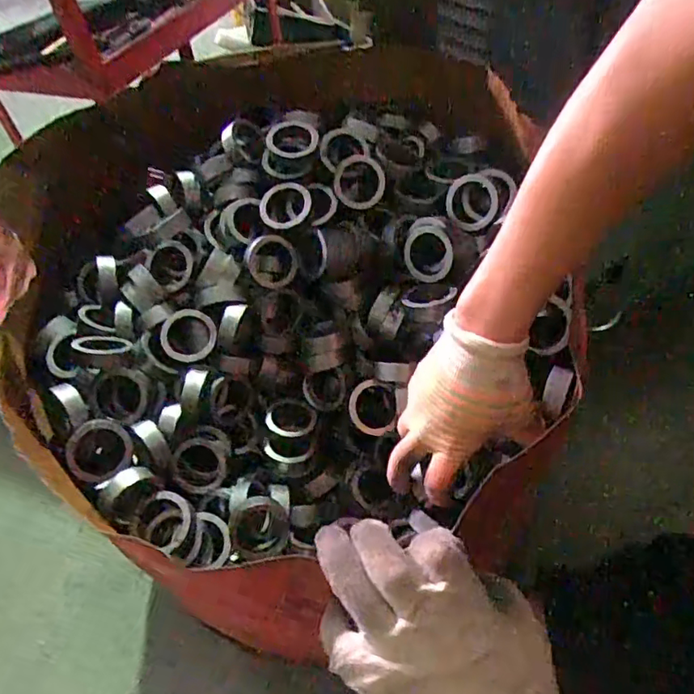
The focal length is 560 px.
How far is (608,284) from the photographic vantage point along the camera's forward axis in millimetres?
381

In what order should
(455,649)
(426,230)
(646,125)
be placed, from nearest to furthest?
(455,649), (646,125), (426,230)

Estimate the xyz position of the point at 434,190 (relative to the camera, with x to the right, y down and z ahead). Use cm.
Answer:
(8.8, -15.8, 56.3)

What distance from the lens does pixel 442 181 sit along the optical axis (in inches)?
22.25

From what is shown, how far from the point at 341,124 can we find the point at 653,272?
0.350m

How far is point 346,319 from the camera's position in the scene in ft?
1.817

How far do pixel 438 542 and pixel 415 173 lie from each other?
1.301 feet

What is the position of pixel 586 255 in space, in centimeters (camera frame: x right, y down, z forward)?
(16.0, -6.1, 37.3)

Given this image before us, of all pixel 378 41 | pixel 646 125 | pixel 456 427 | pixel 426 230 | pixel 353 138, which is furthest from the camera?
pixel 378 41

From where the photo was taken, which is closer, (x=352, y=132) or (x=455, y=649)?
(x=455, y=649)

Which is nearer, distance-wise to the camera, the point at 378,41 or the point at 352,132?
the point at 352,132

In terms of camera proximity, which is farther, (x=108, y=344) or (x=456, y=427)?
(x=108, y=344)

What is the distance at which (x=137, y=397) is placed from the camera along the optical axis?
20.33 inches

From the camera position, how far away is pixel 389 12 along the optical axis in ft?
2.927

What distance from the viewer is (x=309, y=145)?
58.0 centimetres

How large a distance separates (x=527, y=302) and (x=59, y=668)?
0.781m

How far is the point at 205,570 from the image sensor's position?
47.6 centimetres

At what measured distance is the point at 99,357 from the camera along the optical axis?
507 mm

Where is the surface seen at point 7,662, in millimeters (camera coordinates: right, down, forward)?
(-465, 431, 765)

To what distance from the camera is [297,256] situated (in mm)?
561

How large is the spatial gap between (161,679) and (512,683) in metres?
0.593

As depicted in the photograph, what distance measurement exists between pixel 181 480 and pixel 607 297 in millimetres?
390

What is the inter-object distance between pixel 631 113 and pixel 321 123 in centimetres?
34.3
